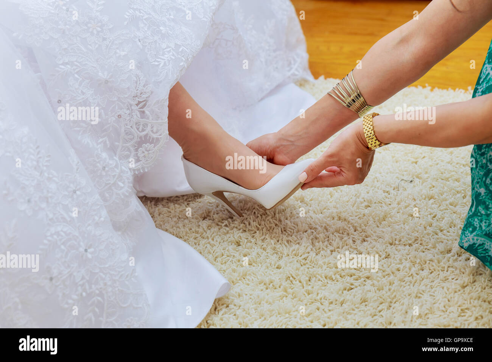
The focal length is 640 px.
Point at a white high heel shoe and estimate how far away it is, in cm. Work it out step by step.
Location: (260, 195)
Edge pixels: (188, 182), (301, 185)
Size in the image = √((301 - 188)² + (185 - 182)²) = 113 px
Actual size ≈ 21.2 cm
Depth = focal length · actual size / size in the image = 640 · 21.2 / 113 = 120.1 cm
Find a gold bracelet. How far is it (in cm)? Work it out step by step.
Location: (352, 96)
Edge pixels: (339, 82), (365, 113)
Size in the image = √((365 - 339)² + (113 - 82)²) = 40 px
Actual size ≈ 7.5 cm
Depth = focal length · actual size / size in the image = 640 · 7.5 / 40 = 120.0 cm
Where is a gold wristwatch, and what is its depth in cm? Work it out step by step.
Location: (370, 132)
Edge pixels: (366, 114), (375, 149)
Size in the image = √((375 - 366)² + (149 - 114)²) = 36 px
Actual size ≈ 6.0 cm
Depth = focal length · actual size / size in the image = 640 · 6.0 / 36 = 106.7 cm
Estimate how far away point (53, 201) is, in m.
0.935
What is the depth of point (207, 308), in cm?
104.5
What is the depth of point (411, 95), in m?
1.622
